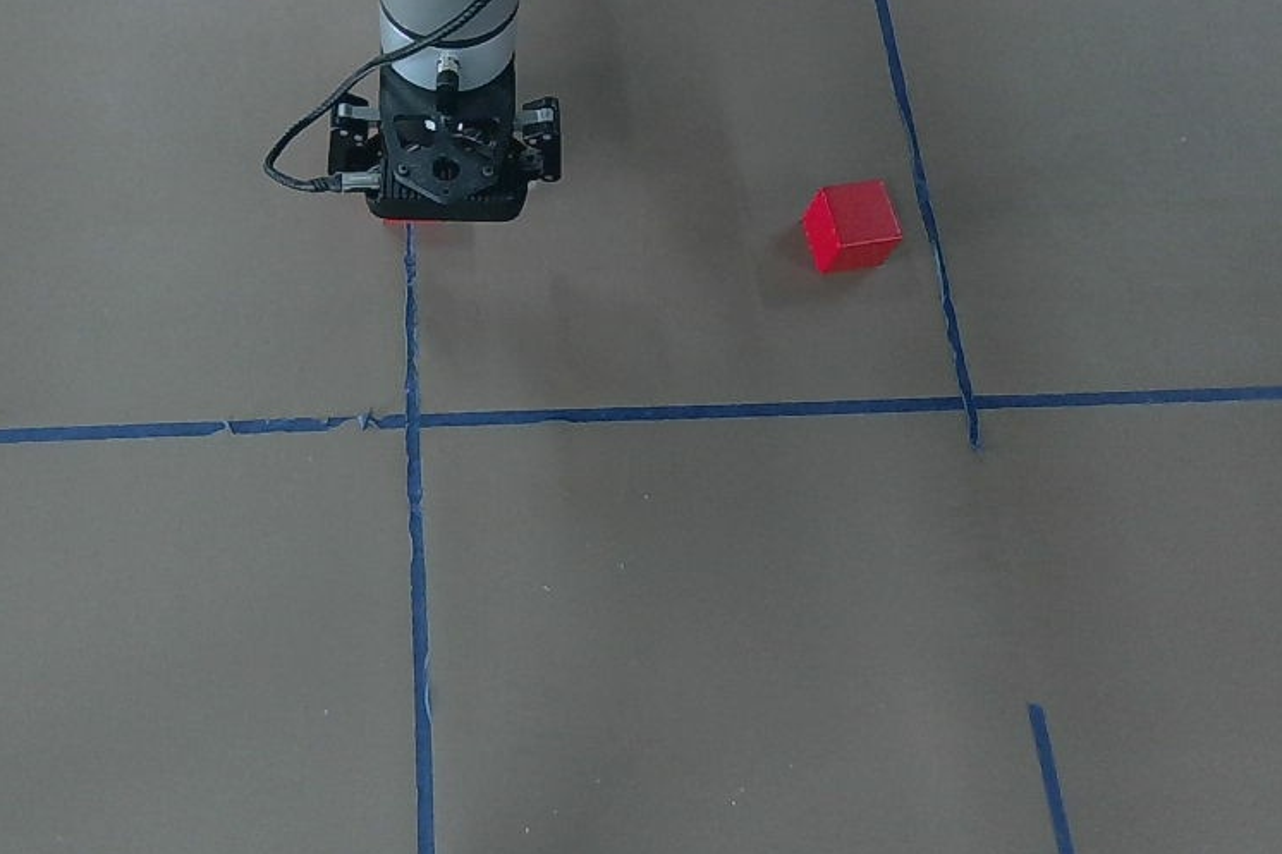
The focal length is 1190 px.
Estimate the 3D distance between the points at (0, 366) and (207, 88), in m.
0.27
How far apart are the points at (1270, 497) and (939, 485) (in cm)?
23.6
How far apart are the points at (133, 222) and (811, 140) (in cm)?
53.1
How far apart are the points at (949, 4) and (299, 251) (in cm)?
58.8
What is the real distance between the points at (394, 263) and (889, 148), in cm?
40.3
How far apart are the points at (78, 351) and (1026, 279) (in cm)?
70.6
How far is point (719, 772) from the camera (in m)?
0.75
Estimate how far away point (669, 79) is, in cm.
96.4
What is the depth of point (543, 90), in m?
0.95
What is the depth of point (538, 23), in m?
0.98
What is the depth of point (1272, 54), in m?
1.00
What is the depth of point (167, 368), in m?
0.84
